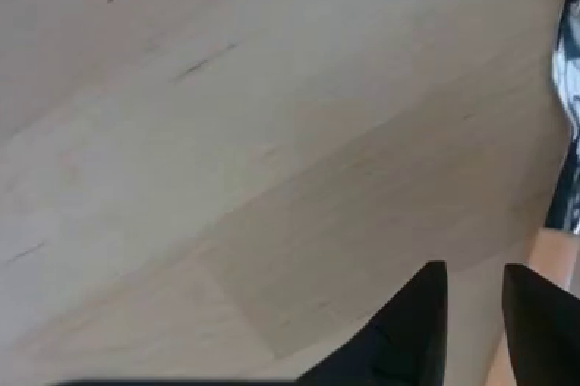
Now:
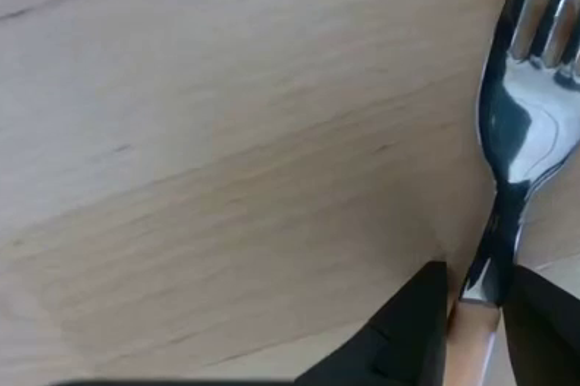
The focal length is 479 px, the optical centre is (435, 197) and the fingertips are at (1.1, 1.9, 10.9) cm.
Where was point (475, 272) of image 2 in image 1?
[555, 207]
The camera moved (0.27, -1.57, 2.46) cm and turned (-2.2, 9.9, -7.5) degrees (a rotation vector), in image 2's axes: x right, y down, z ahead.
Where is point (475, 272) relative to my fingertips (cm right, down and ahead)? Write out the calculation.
In image 1: (555, 207)
Lens distortion: small
Without the rotation = (555, 207) rotated by (2.2, -9.9, 7.5) degrees = (469, 198)
Disparity in y = 198 - 272 = -74 px
Pixels from centre = 198 - 197 = 1 px
Depth = (focal length * move down - pixels from centre * move ahead) / disparity = (479 * (-1.57) - 1 * 2.46) / (-74) = (-752.03 - 2.46) / (-74) = -754.49 / (-74) = 10.2 cm
Right of the camera = (x - centre x) * depth / focal length = (475 - 435) * 10.2 / 479 = 0.9 cm
Down from the camera = (y - centre y) * depth / focal length = (272 - 197) * 10.2 / 479 = 1.6 cm
Offset = (right, down, depth) - fingertips = (0.9, 1.6, 10.2) - (1.1, 1.9, 10.9) = (-0.2, -0.3, -0.7) cm
Between the fingers? yes
